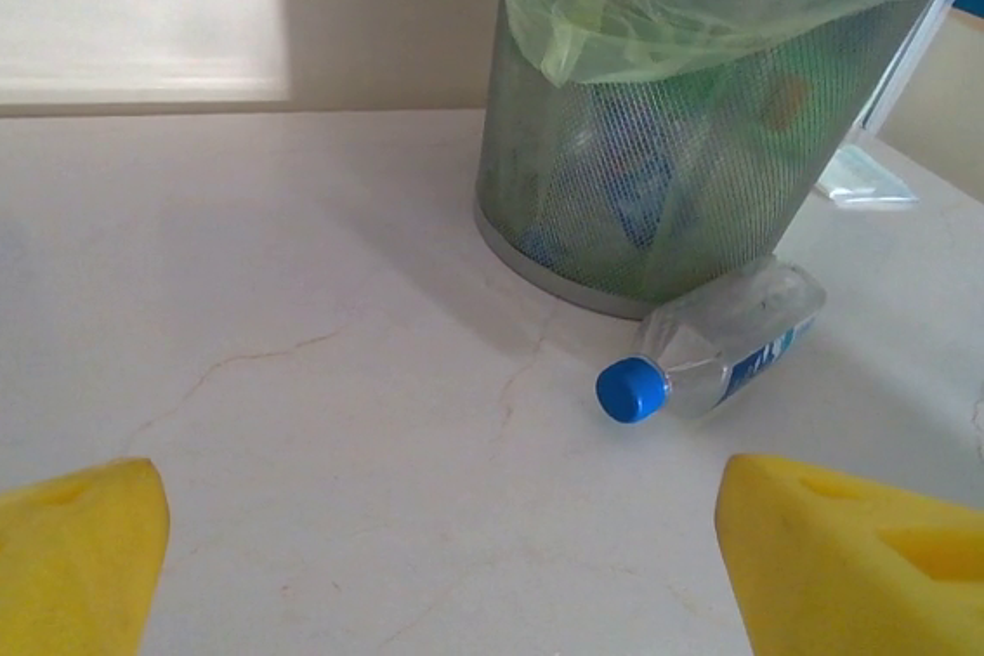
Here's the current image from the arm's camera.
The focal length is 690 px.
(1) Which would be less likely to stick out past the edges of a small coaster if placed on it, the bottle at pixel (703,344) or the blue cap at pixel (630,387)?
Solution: the blue cap
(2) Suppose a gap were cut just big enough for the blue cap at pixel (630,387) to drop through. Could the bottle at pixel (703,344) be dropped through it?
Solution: no
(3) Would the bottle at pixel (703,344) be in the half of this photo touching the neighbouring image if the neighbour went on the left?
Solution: no
